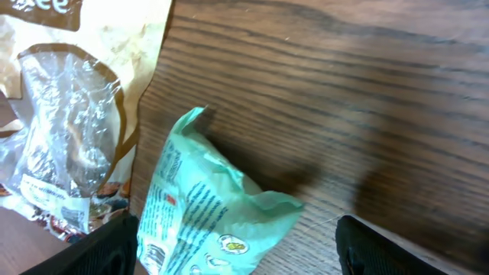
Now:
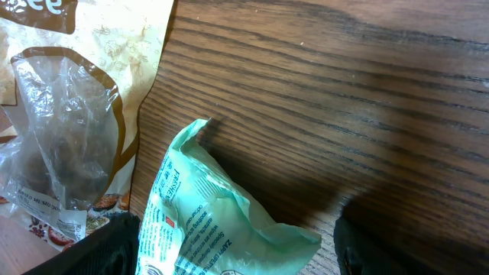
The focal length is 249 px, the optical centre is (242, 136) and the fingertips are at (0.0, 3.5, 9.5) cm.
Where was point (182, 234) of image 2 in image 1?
[183, 208]
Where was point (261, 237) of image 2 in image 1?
[253, 203]
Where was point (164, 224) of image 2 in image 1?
[166, 203]
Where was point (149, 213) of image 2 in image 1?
[152, 194]
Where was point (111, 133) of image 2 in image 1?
[114, 123]
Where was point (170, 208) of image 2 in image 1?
[172, 185]
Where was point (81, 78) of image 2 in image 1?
[85, 72]
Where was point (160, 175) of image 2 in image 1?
[162, 157]
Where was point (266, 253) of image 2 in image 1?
[257, 217]
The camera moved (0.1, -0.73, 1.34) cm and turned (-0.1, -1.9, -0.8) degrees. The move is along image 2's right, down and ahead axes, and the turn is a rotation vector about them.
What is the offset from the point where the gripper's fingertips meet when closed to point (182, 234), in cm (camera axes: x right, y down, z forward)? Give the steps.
Same point in image 1: (183, 208)
Lens distortion: small
With the camera's turn undone = (183, 208) rotated by (0.1, 1.9, 0.8) degrees = (191, 206)
Disparity in y = 206 - 234 = -28 px
Pixels from centre = 206 - 136 = 70 px
Depth = (focal length × move down - pixels from centre × move ahead) / disparity = (249 × (-0.73) - 70 × 1.34) / (-28) = (-181.77 - 93.8) / (-28) = -275.57 / (-28) = 9.8 cm
Right of the camera = (x - centre x) × depth / focal length = (182 - 242) × 9.8 / 249 = -2.4 cm
Down from the camera = (y - centre y) × depth / focal length = (234 - 136) × 9.8 / 249 = 3.9 cm
From the fingertips = (right, down, depth) - fingertips = (-2.4, 3.9, 9.8) - (0.0, 3.5, 9.5) = (-2.4, 0.4, 0.3) cm
Between the fingers? maybe
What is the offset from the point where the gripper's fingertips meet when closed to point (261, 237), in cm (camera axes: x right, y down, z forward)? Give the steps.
Same point in image 1: (253, 203)
Lens distortion: small
With the camera's turn undone = (253, 203) rotated by (0.1, 1.9, 0.8) degrees = (260, 203)
Disparity in y = 203 - 237 = -34 px
Pixels from centre = 203 - 136 = 67 px
Depth = (focal length × move down - pixels from centre × move ahead) / disparity = (249 × (-0.73) - 67 × 1.34) / (-34) = (-181.77 - 89.78) / (-34) = -271.55 / (-34) = 8.0 cm
Right of the camera = (x - centre x) × depth / focal length = (261 - 242) × 8.0 / 249 = 0.6 cm
Down from the camera = (y - centre y) × depth / focal length = (237 - 136) × 8.0 / 249 = 3.2 cm
From the fingertips = (right, down, depth) - fingertips = (0.6, 3.2, 8.0) - (0.0, 3.5, 9.5) = (0.6, -0.3, -1.5) cm
Between the fingers? yes
